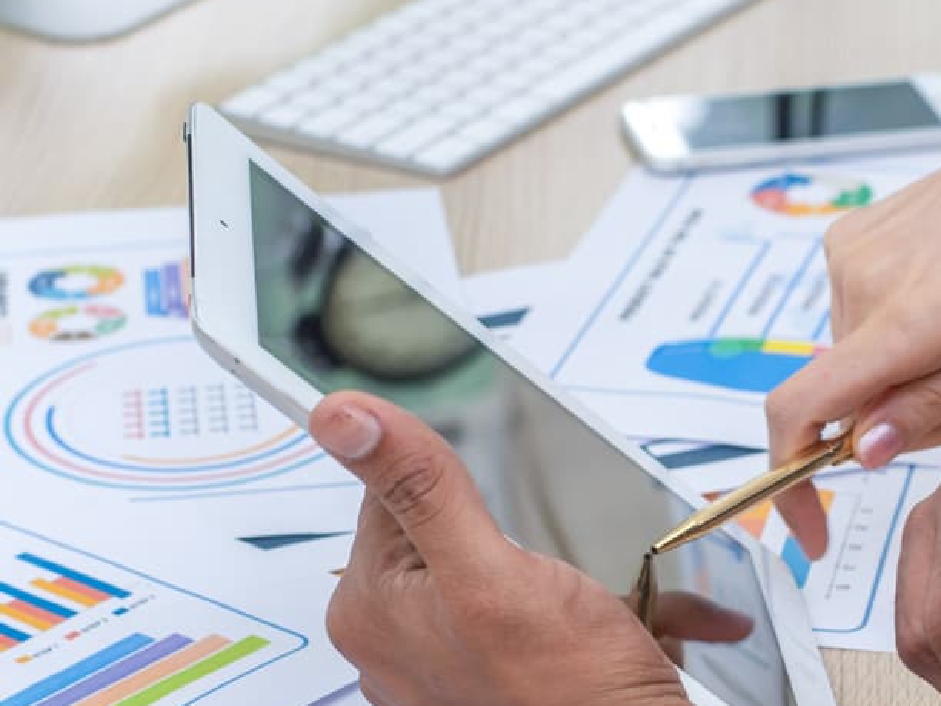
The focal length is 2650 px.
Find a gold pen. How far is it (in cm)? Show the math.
Location: (758, 491)
Opposite edges: (649, 551), (852, 439)
Apparent span = sqrt((852 - 649)^2 + (551 - 439)^2) = 232 px
Physical span: about 6.9 cm
Depth = focal length * physical span / apparent span = 2650 * 6.9 / 232 = 78.8 cm
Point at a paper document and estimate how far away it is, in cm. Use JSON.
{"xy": [751, 303], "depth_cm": 97.8}
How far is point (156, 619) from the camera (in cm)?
79.2
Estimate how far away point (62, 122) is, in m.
1.117
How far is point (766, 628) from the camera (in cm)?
78.5
